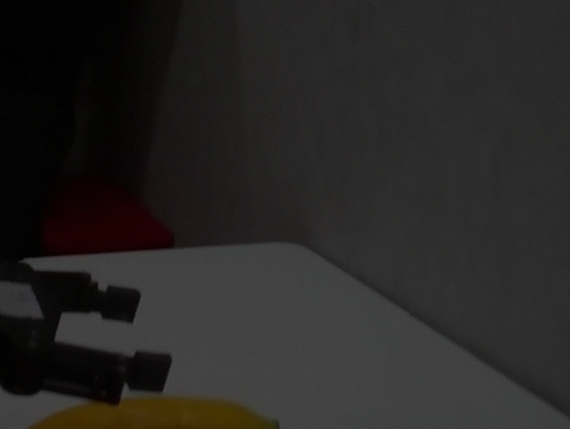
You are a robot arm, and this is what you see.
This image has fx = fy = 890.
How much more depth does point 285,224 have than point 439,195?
242 mm.
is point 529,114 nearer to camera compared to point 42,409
No.
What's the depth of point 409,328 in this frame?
819 mm.
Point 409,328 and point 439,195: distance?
123 mm.
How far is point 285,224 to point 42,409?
481 mm.
